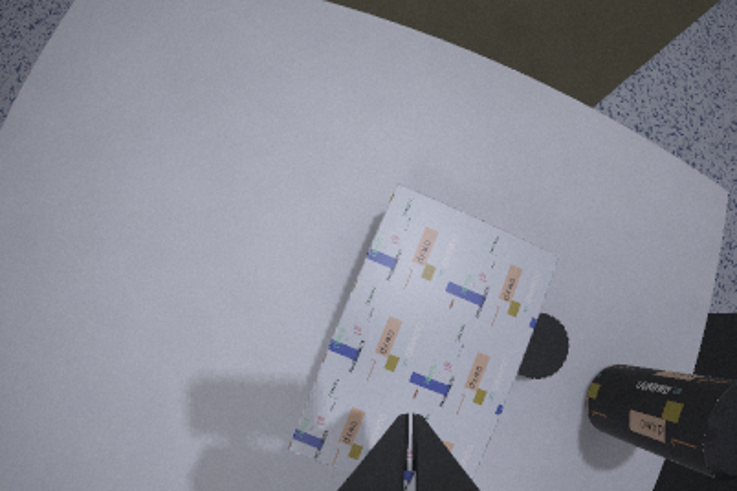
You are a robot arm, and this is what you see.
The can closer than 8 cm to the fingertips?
no
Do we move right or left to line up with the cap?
right
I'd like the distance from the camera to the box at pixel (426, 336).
23.6 cm
